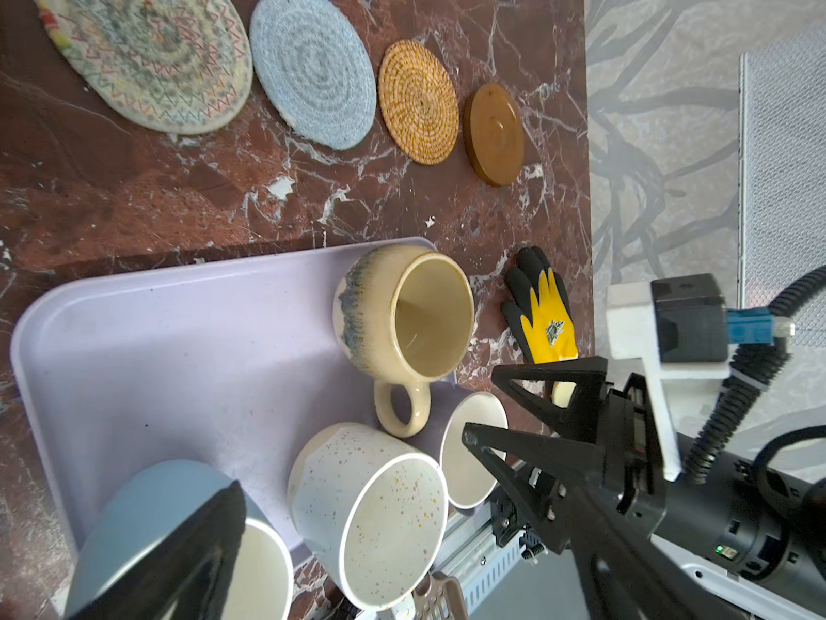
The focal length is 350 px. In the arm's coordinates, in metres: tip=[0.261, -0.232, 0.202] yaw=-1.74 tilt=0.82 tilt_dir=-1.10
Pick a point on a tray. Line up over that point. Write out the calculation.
Tray: pixel (194, 362)
Where the gripper would land: (217, 386)
Gap right in the image ~ -0.013 m
Gap up in the image ~ 0.016 m
Image right, in the arm's axes = (cos(yaw), sin(yaw)) = (cos(-1.74), sin(-1.74)) = (-0.168, -0.986)
Image up, in the arm's axes = (-sin(yaw), cos(yaw)) = (0.986, -0.168)
Move = gap right * image right + gap up * image up = -0.013 * (-0.168, -0.986) + 0.016 * (0.986, -0.168) = (0.018, 0.010) m
Goal = tip + move = (0.261, -0.232) + (0.018, 0.010) = (0.279, -0.222) m
Distance to move = sqrt(0.018**2 + 0.010**2) = 0.021 m
Already lined up (within 0.02 m)? 0.021 >= 0.02, so no
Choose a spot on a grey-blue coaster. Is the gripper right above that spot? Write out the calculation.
Grey-blue coaster: pixel (315, 74)
Where the gripper would land: (217, 386)
Gap right in the image ~ 0.069 m
Gap up in the image ~ 0.221 m
Image right, in the arm's axes = (cos(yaw), sin(yaw)) = (cos(-1.74), sin(-1.74)) = (-0.168, -0.986)
Image up, in the arm's axes = (-sin(yaw), cos(yaw)) = (0.986, -0.168)
Move = gap right * image right + gap up * image up = 0.069 * (-0.168, -0.986) + 0.221 * (0.986, -0.168) = (0.206, -0.105) m
Goal = tip + move = (0.261, -0.232) + (0.206, -0.105) = (0.467, -0.337) m
Distance to move = sqrt(0.206**2 + (-0.105)**2) = 0.231 m
Lined up (within 0.02 m)? 0.231 >= 0.02, so no
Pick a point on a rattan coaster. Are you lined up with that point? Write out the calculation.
Rattan coaster: pixel (418, 102)
Where the gripper would land: (217, 386)
Gap right in the image ~ 0.179 m
Gap up in the image ~ 0.240 m
Image right, in the arm's axes = (cos(yaw), sin(yaw)) = (cos(-1.74), sin(-1.74)) = (-0.168, -0.986)
Image up, in the arm's axes = (-sin(yaw), cos(yaw)) = (0.986, -0.168)
Move = gap right * image right + gap up * image up = 0.179 * (-0.168, -0.986) + 0.240 * (0.986, -0.168) = (0.207, -0.217) m
Goal = tip + move = (0.261, -0.232) + (0.207, -0.217) = (0.468, -0.449) m
Distance to move = sqrt(0.207**2 + (-0.217)**2) = 0.300 m
Lined up (within 0.02 m)? 0.300 >= 0.02, so no
